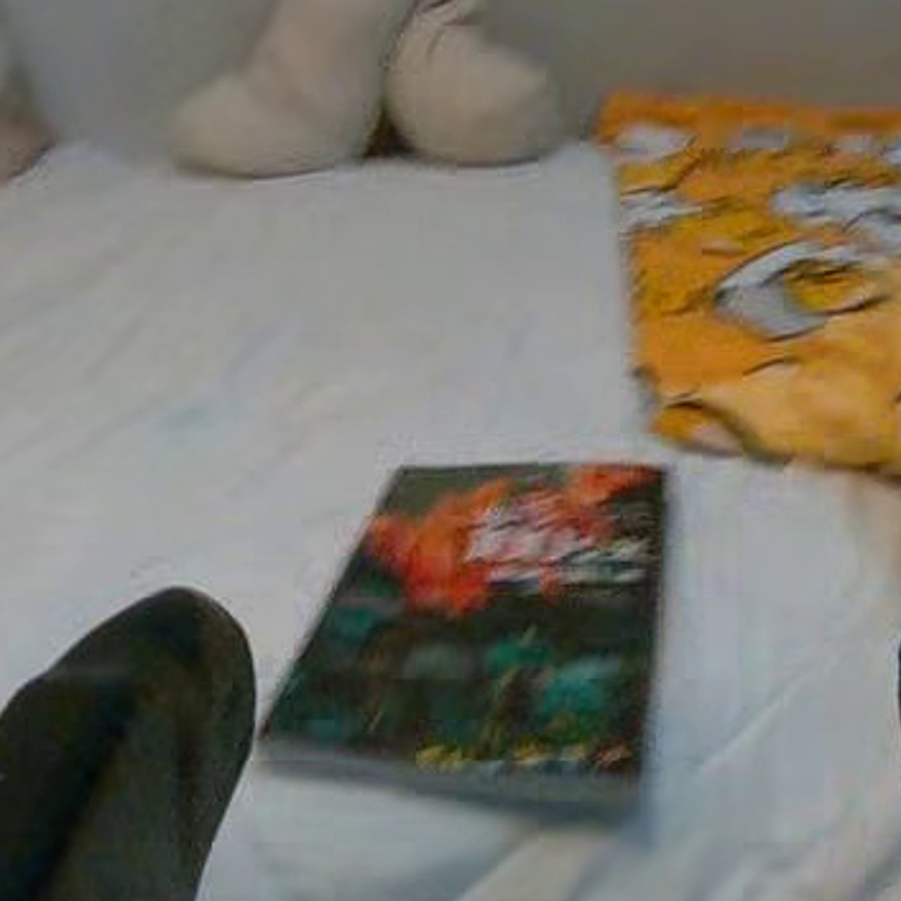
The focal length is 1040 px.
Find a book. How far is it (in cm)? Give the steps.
Position in the image: (483, 613)
Edges: (328, 601), (654, 648)
Span in the image = √((654 − 328)² + (648 − 601)²) = 329 px
Real span ≈ 13.4 cm
Depth = focal length × real span / span in the image = 1040 × 13.4 / 329 = 42.4 cm
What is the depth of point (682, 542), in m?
0.461
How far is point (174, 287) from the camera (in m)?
0.830
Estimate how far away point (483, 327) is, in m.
0.726
